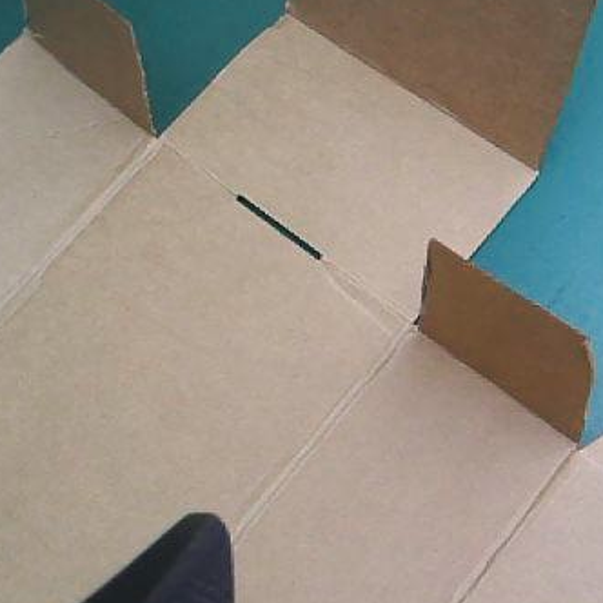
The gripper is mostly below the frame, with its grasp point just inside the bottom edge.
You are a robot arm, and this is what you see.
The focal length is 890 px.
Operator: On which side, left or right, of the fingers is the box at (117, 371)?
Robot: left
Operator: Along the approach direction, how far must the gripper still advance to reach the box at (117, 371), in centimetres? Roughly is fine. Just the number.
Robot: 31
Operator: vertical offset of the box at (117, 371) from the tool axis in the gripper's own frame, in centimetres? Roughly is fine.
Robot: down 10
